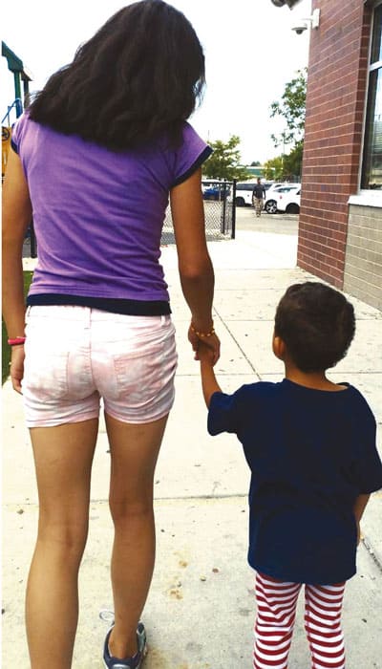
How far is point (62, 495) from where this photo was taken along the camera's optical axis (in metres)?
1.73

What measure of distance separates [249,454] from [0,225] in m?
0.90

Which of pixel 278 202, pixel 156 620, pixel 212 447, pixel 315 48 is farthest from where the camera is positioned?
pixel 278 202

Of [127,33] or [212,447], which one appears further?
[212,447]

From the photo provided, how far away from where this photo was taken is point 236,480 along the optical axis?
332 cm

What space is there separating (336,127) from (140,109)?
305 inches

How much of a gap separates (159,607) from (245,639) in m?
0.34

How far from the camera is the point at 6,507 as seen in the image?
121 inches

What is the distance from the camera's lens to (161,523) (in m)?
2.94

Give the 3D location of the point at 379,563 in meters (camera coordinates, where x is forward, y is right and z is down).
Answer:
(2.66, 0.76, 0.92)

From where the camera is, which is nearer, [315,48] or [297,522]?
[297,522]

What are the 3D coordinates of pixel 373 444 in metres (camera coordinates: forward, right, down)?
(1.59, 0.44, 0.26)

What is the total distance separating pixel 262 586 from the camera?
1722 mm

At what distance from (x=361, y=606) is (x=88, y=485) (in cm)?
123

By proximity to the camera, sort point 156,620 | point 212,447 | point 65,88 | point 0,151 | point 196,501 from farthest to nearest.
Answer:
point 0,151
point 212,447
point 196,501
point 156,620
point 65,88

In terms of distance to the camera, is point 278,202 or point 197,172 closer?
point 197,172

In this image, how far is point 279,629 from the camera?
68.0 inches

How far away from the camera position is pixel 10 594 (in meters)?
2.45

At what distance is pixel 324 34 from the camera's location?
9.22 m

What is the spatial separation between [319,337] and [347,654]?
1.21 meters

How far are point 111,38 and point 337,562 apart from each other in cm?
140

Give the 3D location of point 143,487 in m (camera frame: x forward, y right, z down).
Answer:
(1.85, -0.13, 0.43)

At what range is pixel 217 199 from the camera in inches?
1035
